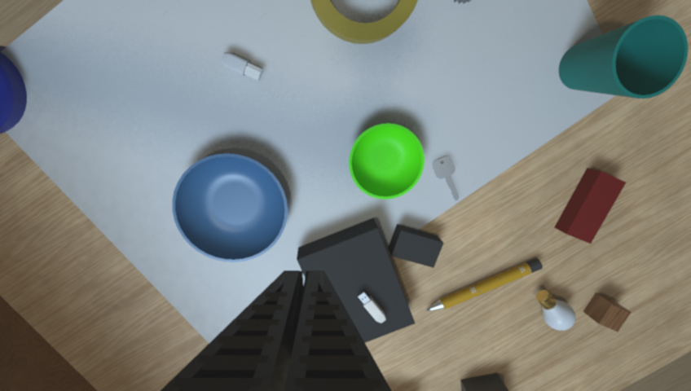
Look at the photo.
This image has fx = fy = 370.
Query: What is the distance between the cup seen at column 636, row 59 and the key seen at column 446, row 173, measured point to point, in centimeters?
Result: 20.7 centimetres
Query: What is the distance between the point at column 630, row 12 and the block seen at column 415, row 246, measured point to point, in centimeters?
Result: 33.5 centimetres
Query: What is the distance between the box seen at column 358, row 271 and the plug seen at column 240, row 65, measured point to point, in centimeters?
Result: 24.3 centimetres
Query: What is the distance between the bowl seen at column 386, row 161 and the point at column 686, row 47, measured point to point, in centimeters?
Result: 27.6 centimetres
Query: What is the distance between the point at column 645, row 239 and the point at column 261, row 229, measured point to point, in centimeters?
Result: 46.6 centimetres
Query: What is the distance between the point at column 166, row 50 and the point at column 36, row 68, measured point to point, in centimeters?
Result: 12.7 centimetres
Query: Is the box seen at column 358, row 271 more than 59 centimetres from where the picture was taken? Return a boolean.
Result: False
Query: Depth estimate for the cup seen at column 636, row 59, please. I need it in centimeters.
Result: 36.0 centimetres
